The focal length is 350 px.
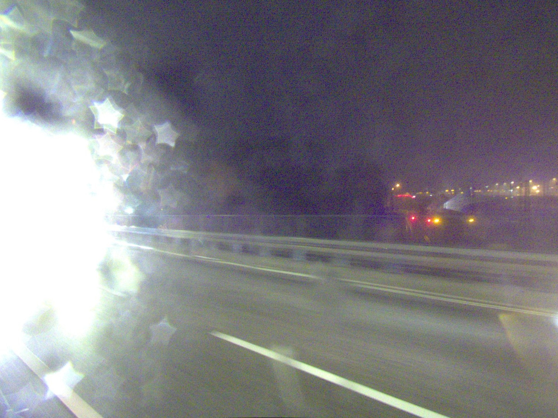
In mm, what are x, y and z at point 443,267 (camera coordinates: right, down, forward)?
(3497, 1217, 7525)

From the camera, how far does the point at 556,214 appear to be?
7.74 meters

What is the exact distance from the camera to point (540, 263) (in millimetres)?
5556

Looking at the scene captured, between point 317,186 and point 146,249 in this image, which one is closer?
point 146,249

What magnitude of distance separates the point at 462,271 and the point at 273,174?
2449 inches

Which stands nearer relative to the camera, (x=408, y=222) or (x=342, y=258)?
(x=342, y=258)

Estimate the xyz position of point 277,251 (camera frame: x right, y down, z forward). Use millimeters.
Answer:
(-48, 1284, 10850)

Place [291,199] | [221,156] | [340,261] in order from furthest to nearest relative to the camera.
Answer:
[291,199] → [221,156] → [340,261]

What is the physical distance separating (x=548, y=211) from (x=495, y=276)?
243 centimetres

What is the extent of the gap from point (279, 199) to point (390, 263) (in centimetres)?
5994

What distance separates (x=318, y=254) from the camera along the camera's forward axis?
9.86 metres

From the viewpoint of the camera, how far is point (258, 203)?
1933 inches

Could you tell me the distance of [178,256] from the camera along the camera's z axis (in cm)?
1154

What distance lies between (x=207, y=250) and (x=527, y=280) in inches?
351

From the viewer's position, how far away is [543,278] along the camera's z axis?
20.9 feet

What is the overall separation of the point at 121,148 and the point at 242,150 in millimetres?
18554

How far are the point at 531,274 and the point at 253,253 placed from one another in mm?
6838

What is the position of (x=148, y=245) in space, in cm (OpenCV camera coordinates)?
(-571, 153, 1503)

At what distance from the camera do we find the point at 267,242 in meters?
9.66

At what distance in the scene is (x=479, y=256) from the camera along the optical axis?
6.19 meters

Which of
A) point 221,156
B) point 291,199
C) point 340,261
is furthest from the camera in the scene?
point 291,199

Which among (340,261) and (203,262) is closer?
(340,261)

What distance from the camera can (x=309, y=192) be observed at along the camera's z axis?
6353cm
